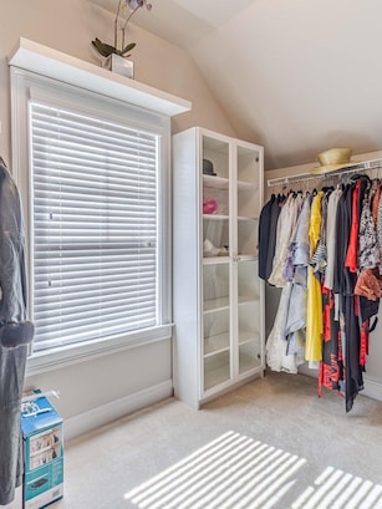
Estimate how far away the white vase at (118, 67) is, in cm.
198.8
